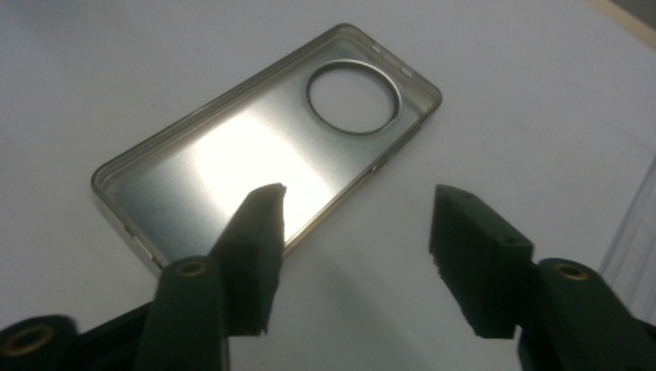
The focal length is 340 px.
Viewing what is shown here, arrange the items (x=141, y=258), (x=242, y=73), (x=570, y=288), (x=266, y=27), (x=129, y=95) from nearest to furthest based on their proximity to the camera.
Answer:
(x=570, y=288), (x=141, y=258), (x=129, y=95), (x=242, y=73), (x=266, y=27)

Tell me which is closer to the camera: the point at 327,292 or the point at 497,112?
the point at 327,292

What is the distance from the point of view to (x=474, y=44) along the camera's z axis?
242 mm

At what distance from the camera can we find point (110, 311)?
12.1 centimetres

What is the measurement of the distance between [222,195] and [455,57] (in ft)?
0.597

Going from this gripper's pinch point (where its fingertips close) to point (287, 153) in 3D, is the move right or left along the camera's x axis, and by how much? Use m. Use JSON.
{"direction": "left", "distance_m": 0.029}

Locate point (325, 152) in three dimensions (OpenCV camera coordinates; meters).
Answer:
(-0.001, -0.017, 0.172)

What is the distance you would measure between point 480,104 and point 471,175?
0.057 meters

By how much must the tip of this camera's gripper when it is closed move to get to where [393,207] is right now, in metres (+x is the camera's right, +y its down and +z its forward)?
(0.023, 0.004, 0.051)

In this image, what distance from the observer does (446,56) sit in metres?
0.229

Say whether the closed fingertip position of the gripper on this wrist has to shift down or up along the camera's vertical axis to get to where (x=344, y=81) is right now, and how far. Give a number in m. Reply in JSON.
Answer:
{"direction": "up", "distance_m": 0.069}

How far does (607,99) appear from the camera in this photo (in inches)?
9.40

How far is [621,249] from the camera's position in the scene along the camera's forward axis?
0.579 ft

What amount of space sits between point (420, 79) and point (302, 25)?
8.3 cm

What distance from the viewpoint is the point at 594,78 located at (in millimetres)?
249

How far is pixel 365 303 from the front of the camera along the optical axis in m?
0.139

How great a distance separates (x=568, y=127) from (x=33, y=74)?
0.304 m

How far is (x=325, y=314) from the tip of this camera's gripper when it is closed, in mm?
51

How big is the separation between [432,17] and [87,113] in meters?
0.230

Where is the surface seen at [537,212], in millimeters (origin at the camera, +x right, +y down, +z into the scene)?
(112, 14, 179)

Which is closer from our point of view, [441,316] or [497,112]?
[441,316]

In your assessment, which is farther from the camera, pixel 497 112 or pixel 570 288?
pixel 497 112

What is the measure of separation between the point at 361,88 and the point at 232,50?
78 mm

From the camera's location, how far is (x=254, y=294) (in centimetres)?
6.8

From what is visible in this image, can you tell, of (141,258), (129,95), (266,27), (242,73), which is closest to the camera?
(141,258)

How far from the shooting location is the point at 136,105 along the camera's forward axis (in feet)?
0.538

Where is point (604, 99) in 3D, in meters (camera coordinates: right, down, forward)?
(0.197, -0.062, 0.238)
